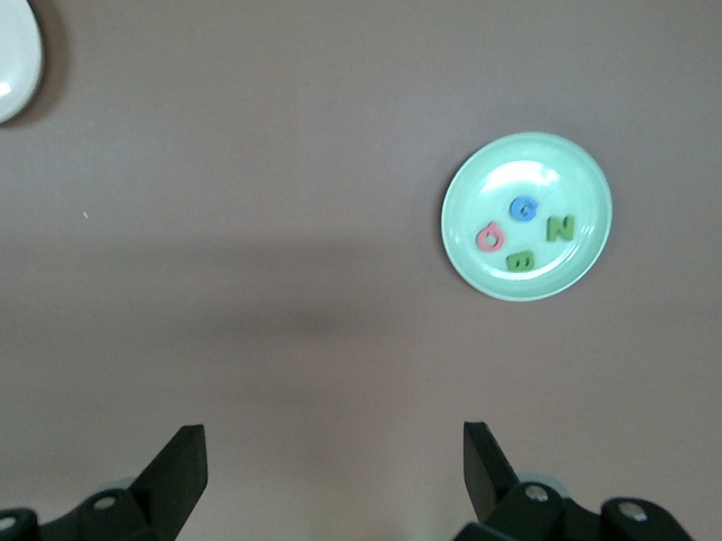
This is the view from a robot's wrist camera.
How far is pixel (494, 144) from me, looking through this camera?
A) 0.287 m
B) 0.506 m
B
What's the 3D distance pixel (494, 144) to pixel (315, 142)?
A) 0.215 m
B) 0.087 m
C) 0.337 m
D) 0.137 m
A
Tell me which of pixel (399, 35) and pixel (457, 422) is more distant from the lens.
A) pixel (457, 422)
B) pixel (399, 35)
A
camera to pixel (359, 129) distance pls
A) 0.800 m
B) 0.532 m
B
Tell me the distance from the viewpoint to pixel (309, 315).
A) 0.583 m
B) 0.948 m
A
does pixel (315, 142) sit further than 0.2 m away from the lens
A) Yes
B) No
A
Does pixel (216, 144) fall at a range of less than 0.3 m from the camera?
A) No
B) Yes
A
